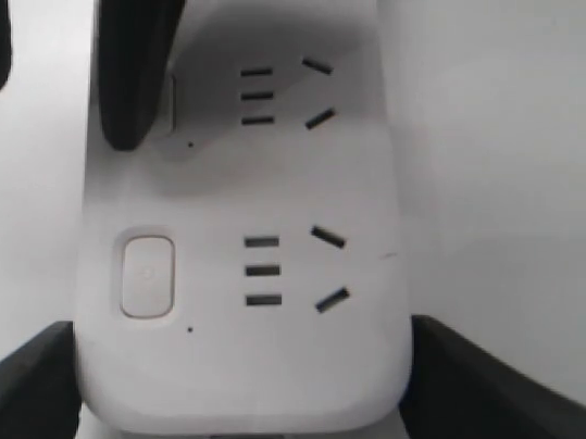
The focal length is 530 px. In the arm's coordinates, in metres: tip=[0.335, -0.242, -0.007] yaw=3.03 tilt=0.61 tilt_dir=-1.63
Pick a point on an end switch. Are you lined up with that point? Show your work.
End switch: at (147, 277)
Going straight down, the gripper lands at: (243, 379)
Gap right in the image ≈ -0.019 m
Gap up in the image ≈ 0.020 m
Image right, in the arm's axes = (cos(yaw), sin(yaw)) = (cos(3.03), sin(3.03)) = (-0.994, 0.111)
Image up, in the arm's axes = (-sin(yaw), cos(yaw)) = (-0.111, -0.994)
Move = gap right · image right + gap up · image up = -0.019 · (-0.994, 0.111) + 0.020 · (-0.111, -0.994) = (0.017, -0.022) m
New position = tip + move = (0.335, -0.242) + (0.017, -0.022) = (0.352, -0.264) m
Distance to move = √(0.017² + (-0.022)²) = 0.028 m
Lined up (within 0.02 m)? 0.028 ≥ 0.02, so no
